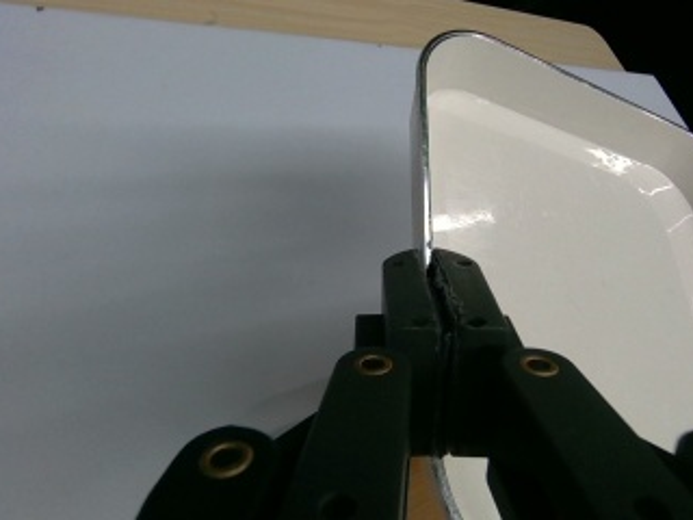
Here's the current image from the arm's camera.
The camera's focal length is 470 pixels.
Between the white tabletop at (146, 217) and point (503, 57), the one closer to the camera is point (503, 57).
A straight line from the white tabletop at (146, 217) to the plate at (579, 284) would be 18.8 centimeters long.
The plate at (579, 284) has a depth from the camera of 18.6 centimeters.
When point (681, 386) and point (306, 200) are compared by distance to the camera, the closer is point (681, 386).
The range from the camera to point (18, 152) is 20.5 centimeters.
Of point (520, 254) and point (611, 137), the one farther from the camera is point (611, 137).
The z-distance from the camera to point (486, 258) is 17.4 centimeters.
